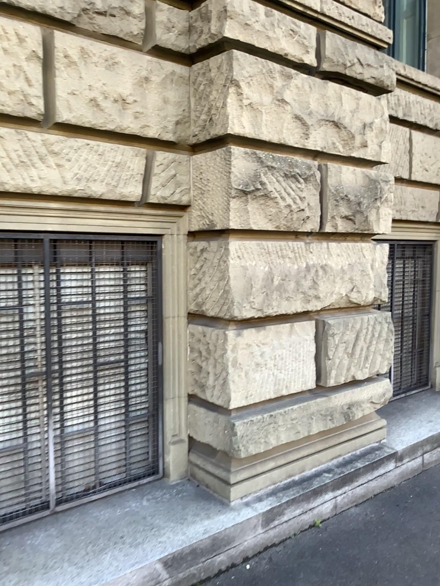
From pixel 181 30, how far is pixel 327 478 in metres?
2.88

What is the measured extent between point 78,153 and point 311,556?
8.27 feet

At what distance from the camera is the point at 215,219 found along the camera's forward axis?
8.79 ft

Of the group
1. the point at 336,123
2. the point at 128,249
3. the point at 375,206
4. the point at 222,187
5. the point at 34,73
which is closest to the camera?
the point at 34,73

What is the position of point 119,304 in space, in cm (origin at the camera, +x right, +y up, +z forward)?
(-60, -11, 290)

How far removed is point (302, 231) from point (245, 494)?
161 cm

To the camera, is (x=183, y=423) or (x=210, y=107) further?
(x=183, y=423)

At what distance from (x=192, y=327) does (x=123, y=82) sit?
1401 millimetres

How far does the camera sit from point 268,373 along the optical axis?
9.61 ft

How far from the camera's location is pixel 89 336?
2828 millimetres

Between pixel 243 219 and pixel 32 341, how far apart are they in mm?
1322

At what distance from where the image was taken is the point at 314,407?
3127 millimetres

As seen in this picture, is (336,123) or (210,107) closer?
(210,107)

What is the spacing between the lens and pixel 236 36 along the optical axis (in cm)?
274

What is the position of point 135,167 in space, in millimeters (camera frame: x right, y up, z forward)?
(-461, 658, 2678)

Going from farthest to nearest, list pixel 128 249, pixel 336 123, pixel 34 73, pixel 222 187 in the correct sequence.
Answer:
pixel 336 123 > pixel 128 249 > pixel 222 187 > pixel 34 73

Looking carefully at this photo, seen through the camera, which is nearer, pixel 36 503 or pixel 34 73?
pixel 34 73

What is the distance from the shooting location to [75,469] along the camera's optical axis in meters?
2.82

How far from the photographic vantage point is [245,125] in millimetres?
2732

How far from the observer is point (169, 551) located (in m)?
2.35

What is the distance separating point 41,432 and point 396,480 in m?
2.53

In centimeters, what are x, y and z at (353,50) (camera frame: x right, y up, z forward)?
(90, 159, 327)

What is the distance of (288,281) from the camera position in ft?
9.75
